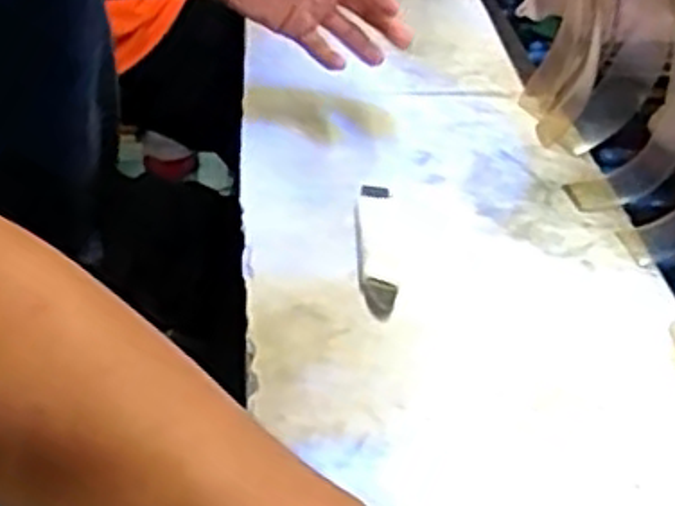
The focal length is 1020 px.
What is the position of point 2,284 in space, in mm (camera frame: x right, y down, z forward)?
(-122, 11, 376)

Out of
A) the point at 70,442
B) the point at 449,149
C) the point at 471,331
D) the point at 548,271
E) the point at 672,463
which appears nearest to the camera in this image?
the point at 70,442

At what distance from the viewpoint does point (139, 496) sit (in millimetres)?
330

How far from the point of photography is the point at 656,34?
1225 millimetres

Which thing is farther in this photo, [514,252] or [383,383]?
[514,252]

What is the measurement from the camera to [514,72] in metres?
1.03

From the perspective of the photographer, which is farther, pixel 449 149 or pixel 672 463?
pixel 449 149

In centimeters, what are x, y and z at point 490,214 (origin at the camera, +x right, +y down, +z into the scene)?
(12.1, -3.0, 79.4)

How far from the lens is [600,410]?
598mm

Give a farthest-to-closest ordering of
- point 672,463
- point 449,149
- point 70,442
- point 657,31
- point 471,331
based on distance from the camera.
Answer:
point 657,31, point 449,149, point 471,331, point 672,463, point 70,442

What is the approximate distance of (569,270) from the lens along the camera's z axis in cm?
73.1

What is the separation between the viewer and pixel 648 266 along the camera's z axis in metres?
0.73

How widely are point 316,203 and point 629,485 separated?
34.0cm

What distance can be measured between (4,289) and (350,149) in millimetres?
512

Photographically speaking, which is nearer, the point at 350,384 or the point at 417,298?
the point at 350,384

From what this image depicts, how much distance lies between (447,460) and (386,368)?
7.5 cm

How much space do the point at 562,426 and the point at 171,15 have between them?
97.2 cm

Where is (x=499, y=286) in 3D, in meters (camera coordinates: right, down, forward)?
(0.114, 0.023, 0.705)

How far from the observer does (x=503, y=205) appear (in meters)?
0.81

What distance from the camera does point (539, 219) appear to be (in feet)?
2.57

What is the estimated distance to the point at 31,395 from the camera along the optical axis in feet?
1.18

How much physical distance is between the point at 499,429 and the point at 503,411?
15 mm

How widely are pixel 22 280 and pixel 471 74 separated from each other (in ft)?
2.32
